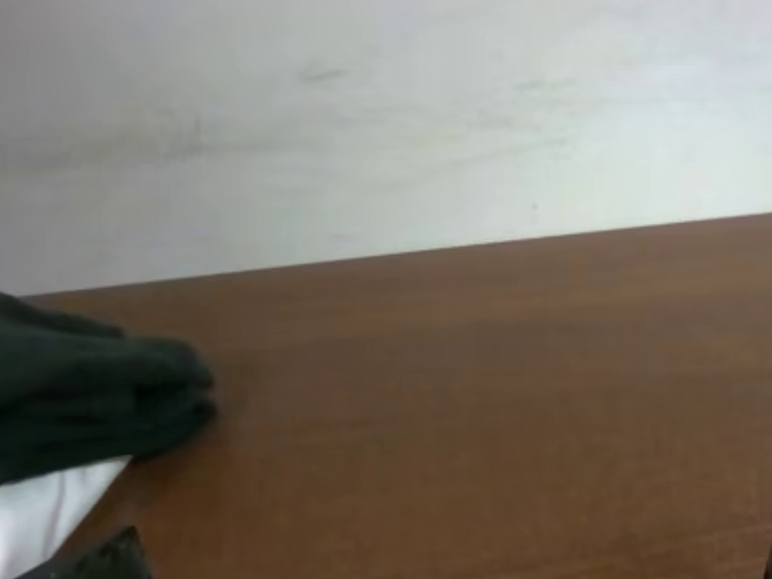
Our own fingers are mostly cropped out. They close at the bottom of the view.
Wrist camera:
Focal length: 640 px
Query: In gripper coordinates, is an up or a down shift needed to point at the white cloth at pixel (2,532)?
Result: down
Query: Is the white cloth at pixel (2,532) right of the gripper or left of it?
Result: left
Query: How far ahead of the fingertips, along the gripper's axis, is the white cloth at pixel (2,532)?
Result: ~5.7 in
